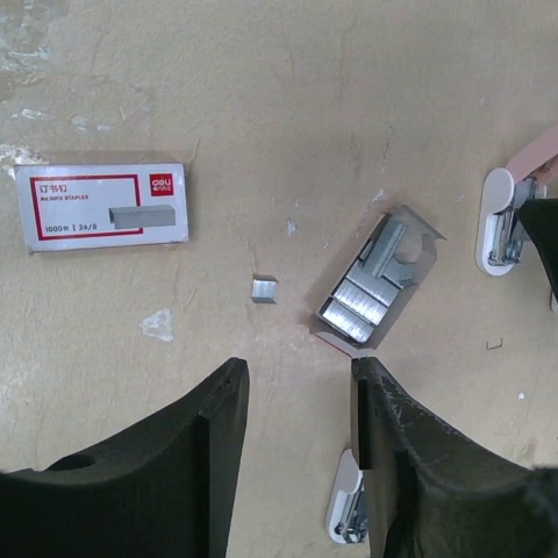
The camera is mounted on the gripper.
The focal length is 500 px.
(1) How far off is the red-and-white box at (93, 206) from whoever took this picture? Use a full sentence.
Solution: Along the camera's viewing axis, the red-and-white box at (93, 206) is 21.8 centimetres out.
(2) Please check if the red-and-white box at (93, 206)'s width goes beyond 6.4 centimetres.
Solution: No
